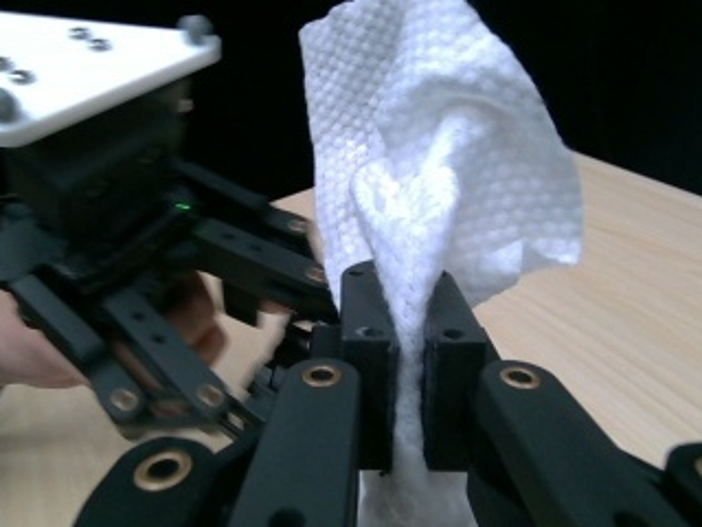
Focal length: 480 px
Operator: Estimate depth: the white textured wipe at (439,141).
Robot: The camera is 97 mm from the white textured wipe at (439,141).
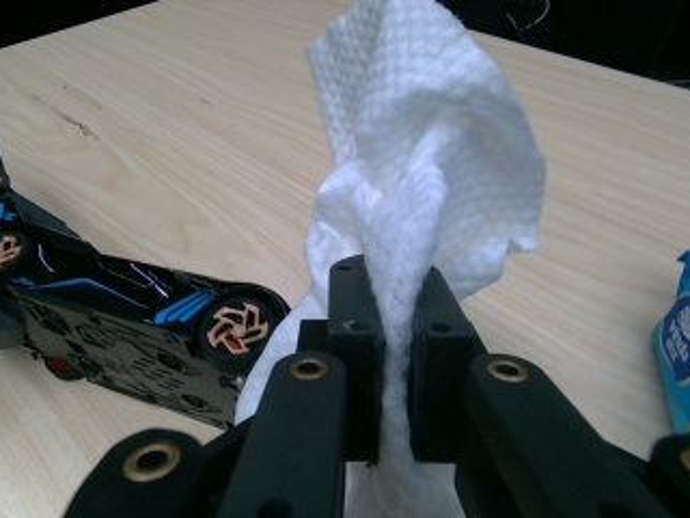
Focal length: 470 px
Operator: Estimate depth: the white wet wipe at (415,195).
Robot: The camera is 91 mm from the white wet wipe at (415,195).
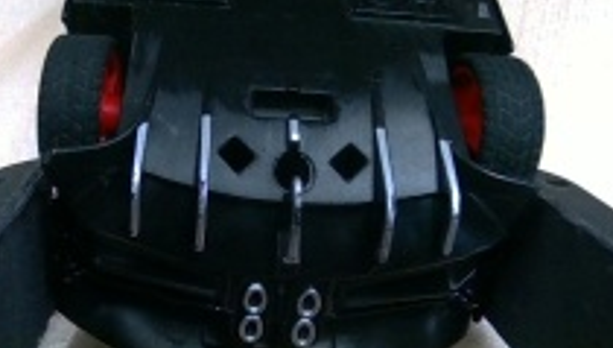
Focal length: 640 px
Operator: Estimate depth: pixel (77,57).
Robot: The camera is 77 mm from pixel (77,57).
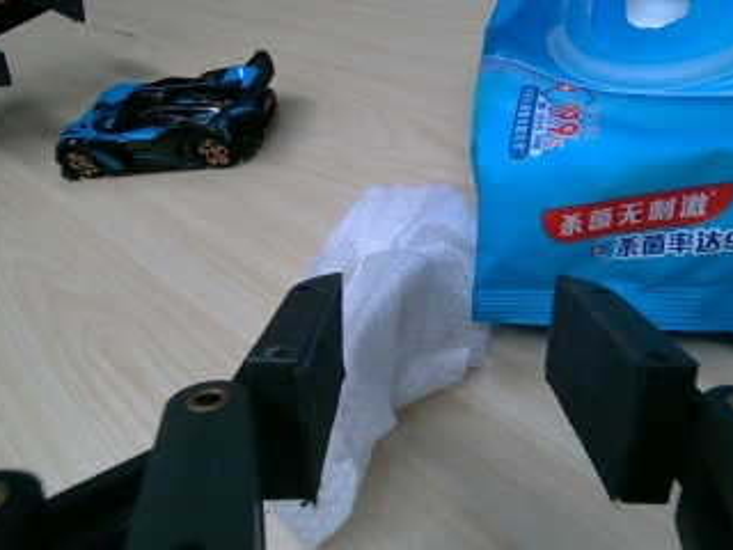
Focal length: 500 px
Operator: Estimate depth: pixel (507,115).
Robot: The camera is 160 mm from pixel (507,115).
